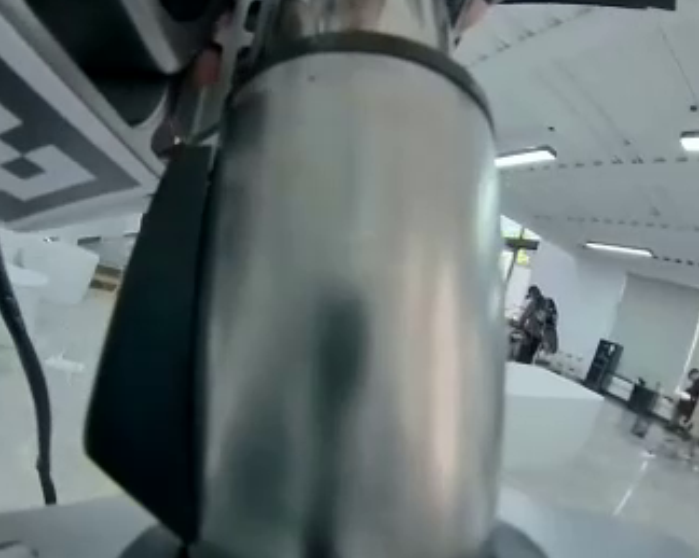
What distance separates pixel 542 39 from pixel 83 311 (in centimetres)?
412.0

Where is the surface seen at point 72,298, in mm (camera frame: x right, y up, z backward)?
(-2397, -139, -2294)

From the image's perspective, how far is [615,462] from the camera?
2.264m

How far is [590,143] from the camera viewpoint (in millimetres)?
2857

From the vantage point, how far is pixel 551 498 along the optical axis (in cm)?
157.3

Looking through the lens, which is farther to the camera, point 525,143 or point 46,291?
point 525,143

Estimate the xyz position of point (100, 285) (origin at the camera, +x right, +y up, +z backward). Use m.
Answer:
(-2.669, -0.040, -2.972)

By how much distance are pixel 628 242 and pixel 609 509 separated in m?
5.089

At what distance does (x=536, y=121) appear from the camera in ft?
9.618

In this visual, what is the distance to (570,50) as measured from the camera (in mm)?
1660

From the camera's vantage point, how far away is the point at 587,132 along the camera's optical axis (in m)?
2.701

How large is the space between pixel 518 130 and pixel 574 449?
322.4 centimetres

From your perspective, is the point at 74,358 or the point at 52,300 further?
the point at 52,300

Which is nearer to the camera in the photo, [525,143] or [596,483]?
[596,483]

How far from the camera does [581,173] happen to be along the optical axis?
354.0cm

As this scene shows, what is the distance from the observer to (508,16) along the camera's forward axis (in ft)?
5.831

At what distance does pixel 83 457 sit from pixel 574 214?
21.557ft

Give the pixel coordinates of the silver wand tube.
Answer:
[341, 354]
